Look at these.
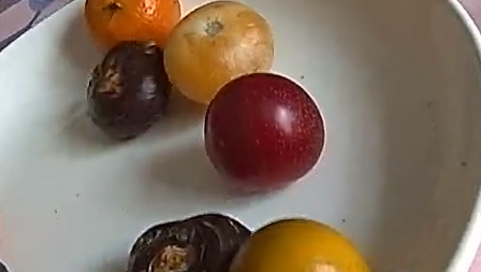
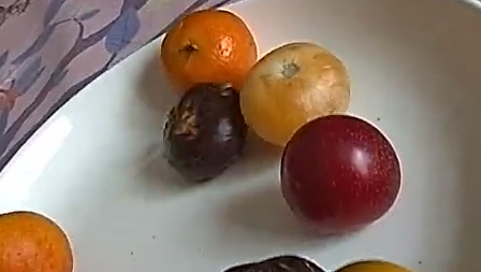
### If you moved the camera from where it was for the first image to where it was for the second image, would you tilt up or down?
up

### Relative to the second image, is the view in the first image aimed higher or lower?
lower

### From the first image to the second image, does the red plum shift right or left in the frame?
right

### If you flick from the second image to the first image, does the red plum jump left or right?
left

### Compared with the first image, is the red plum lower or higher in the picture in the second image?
lower

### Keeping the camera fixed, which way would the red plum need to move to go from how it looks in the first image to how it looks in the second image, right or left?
right

